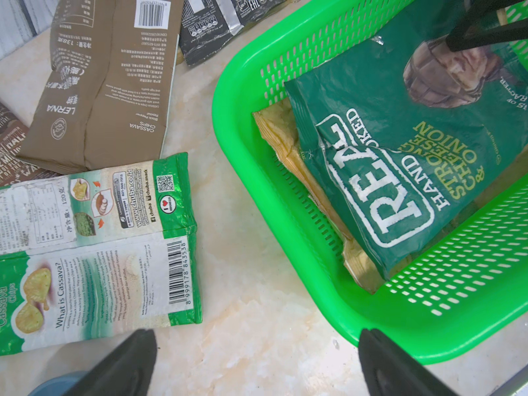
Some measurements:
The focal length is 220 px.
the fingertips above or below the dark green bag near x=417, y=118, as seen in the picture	below
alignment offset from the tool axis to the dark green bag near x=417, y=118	16cm right / 6cm up
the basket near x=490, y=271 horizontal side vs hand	right
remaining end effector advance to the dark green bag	16cm
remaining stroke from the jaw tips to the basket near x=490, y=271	6cm
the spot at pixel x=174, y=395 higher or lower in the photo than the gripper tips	lower
